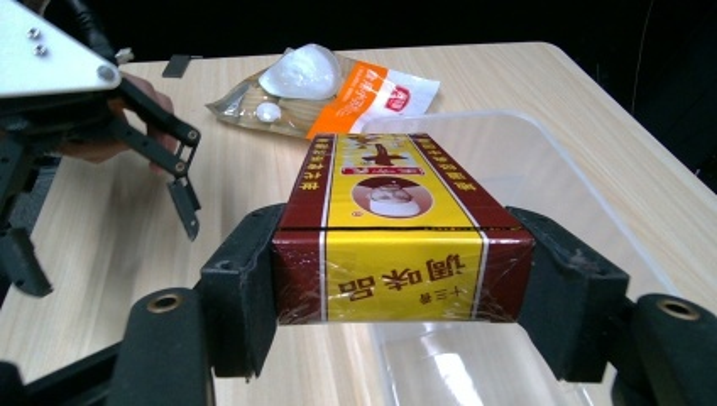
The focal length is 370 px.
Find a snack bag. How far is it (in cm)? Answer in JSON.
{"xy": [322, 92], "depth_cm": 38.5}
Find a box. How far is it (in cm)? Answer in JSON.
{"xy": [401, 247], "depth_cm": 7.6}
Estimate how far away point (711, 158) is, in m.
1.043
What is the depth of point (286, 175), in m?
0.335
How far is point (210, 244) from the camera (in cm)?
28.6
